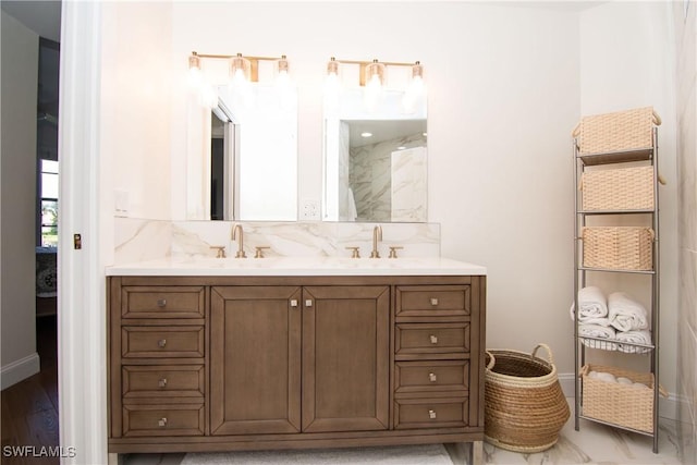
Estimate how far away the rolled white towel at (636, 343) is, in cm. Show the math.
Endpoints: (615, 339), (651, 337)
Physical size ≈ 16.8 cm
Size in pixels = √((651 − 615)² + (339 − 337)²) = 36 px
Focal length ≈ 330 px
Distance = focal length × physical size / size in pixels = 330 × 16.8 / 36 = 154.0 cm
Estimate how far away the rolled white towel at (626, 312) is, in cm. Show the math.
Endpoints: (608, 313), (647, 313)
Physical size ≈ 19.0 cm
Size in pixels = 647 − 608 = 39 px
Distance = focal length × physical size / size in pixels = 330 × 19.0 / 39 = 160.8 cm
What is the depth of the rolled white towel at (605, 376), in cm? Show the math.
Endpoints: (593, 376), (616, 379)
Physical size ≈ 11.5 cm
Size in pixels = √((616 − 593)² + (379 − 376)²) = 23 px
Distance = focal length × physical size / size in pixels = 330 × 11.5 / 23 = 165.0 cm
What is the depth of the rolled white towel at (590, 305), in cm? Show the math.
Endpoints: (592, 285), (592, 320)
Physical size ≈ 17.1 cm
Size in pixels = 320 − 285 = 35 px
Distance = focal length × physical size / size in pixels = 330 × 17.1 / 35 = 161.2 cm
